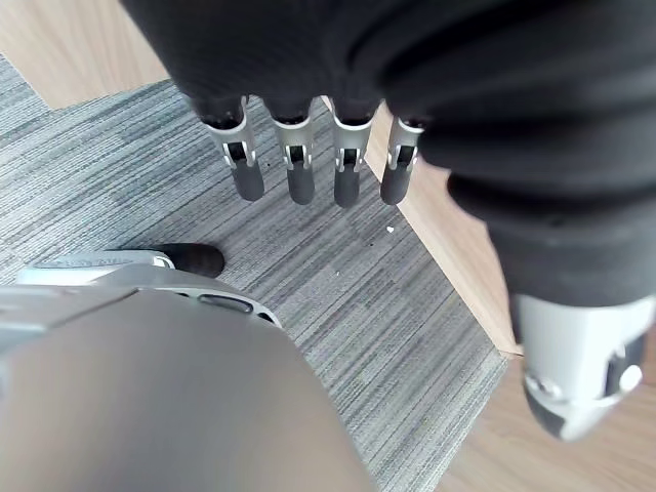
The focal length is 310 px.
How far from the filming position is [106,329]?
0.090 metres

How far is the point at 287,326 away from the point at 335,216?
0.799 feet

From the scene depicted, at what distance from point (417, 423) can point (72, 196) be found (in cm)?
77.8

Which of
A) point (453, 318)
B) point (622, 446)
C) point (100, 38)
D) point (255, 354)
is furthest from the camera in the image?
point (453, 318)

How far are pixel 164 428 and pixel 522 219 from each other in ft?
0.266

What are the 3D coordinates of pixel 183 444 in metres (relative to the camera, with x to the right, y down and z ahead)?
(-0.033, 0.040, 0.067)

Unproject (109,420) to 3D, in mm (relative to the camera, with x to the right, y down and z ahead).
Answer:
(-49, 35, 66)

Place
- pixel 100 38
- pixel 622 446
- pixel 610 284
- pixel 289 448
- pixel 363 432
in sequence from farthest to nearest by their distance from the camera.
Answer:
1. pixel 363 432
2. pixel 622 446
3. pixel 100 38
4. pixel 289 448
5. pixel 610 284

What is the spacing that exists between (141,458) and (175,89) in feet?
2.137

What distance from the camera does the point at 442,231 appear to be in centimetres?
68.8

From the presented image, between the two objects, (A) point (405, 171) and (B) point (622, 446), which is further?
(B) point (622, 446)

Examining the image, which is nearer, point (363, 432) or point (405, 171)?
point (405, 171)

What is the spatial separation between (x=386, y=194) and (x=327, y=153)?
1.779ft

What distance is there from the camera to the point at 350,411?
63.0 cm

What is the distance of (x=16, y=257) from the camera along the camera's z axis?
0.463m

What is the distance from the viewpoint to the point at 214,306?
131 mm

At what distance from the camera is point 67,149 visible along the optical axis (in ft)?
1.624

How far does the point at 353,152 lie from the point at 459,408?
76.7 centimetres

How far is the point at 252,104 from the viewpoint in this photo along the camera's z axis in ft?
1.989

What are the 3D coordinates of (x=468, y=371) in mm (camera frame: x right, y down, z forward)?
(313, 277, 749)

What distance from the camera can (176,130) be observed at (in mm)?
556

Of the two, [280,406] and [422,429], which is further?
[422,429]

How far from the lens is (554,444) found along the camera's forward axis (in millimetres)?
552
